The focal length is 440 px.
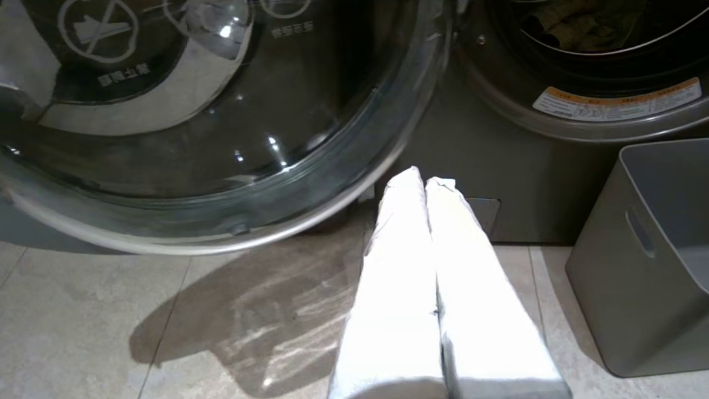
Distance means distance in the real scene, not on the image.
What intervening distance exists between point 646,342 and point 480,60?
18.14 inches

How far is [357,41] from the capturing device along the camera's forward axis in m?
0.455

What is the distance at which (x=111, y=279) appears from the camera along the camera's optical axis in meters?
0.870

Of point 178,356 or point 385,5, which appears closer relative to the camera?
point 385,5

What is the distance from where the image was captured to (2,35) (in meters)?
0.343

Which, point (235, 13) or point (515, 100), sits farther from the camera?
point (515, 100)

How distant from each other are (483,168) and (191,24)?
1.570 feet

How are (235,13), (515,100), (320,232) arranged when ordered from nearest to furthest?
(235,13) < (515,100) < (320,232)

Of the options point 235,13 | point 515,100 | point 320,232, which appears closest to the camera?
point 235,13

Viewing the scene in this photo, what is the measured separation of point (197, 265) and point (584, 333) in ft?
2.376

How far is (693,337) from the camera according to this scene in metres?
0.555

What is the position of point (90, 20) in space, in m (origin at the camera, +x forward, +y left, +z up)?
(0.358, 0.203, 0.138)

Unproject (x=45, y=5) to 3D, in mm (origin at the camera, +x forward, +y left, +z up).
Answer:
(343, 225, 142)

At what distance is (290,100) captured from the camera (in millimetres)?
472

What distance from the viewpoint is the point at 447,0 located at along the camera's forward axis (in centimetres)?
45.5

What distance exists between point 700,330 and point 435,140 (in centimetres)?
43.4

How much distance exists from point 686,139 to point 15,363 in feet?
3.744

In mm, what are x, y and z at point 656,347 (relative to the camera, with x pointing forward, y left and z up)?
(589, -424, -207)

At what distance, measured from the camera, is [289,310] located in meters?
0.803

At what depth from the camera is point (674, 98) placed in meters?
0.622

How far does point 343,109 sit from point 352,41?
73 mm

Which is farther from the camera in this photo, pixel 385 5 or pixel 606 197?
pixel 606 197

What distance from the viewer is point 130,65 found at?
0.392 metres
